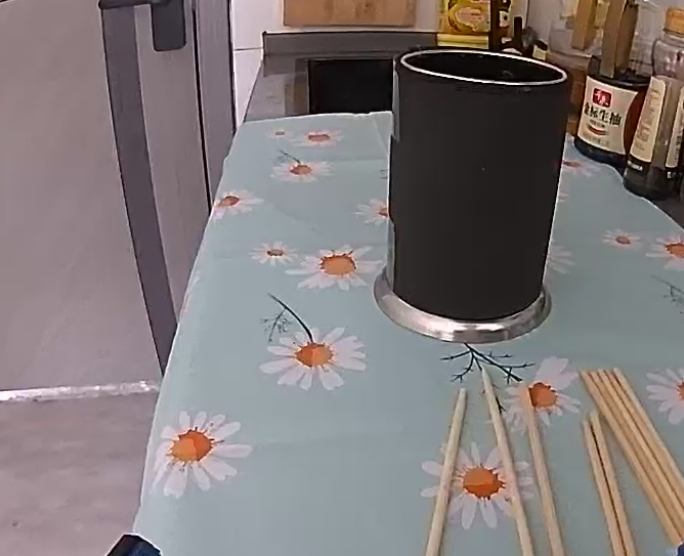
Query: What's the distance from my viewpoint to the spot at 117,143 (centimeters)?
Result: 132.8 centimeters.
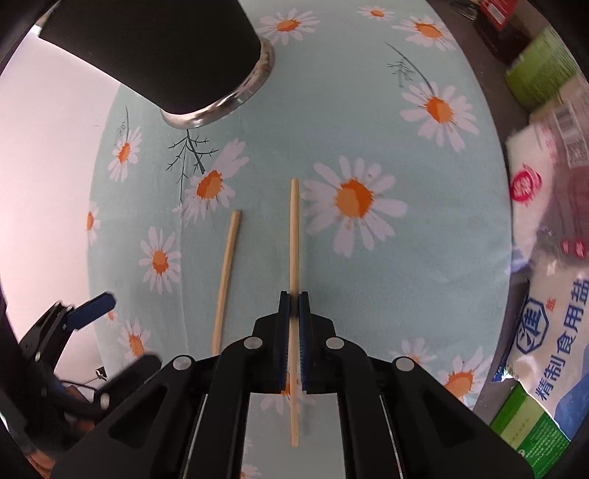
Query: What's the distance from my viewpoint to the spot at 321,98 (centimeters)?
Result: 13.4 centimeters.
